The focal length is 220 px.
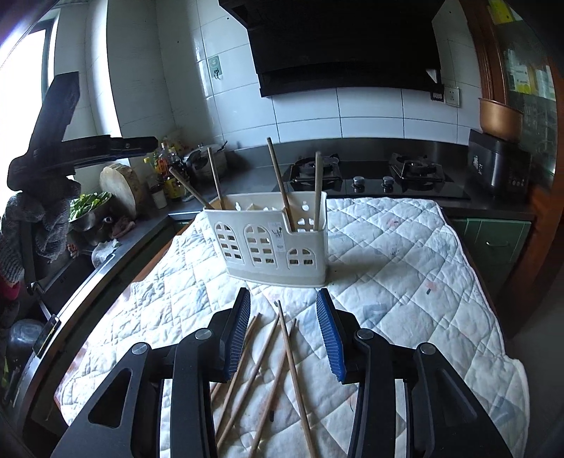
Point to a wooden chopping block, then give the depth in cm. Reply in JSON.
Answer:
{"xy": [120, 186], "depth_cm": 75.3}

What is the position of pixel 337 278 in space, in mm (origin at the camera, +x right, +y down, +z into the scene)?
(98, 67, 363)

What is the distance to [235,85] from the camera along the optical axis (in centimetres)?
93.8

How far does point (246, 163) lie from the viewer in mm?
1167

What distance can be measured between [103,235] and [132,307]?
0.626 meters

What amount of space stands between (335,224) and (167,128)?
1200 millimetres

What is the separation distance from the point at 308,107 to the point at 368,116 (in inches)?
12.01

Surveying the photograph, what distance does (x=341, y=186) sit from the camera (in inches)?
29.72

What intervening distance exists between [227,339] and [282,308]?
0.262 metres

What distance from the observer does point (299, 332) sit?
289 millimetres

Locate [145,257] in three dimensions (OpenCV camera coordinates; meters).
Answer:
(-0.528, 0.068, 0.725)

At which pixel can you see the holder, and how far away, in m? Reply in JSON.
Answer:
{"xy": [271, 242], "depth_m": 0.325}

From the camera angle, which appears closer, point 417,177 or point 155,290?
point 155,290

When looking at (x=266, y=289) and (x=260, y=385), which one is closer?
(x=260, y=385)

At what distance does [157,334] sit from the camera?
31.1cm

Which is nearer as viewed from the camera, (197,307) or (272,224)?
(272,224)

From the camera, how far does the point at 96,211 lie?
26.90 inches

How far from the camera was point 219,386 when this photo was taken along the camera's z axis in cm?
22.5

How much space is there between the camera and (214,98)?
1.003m
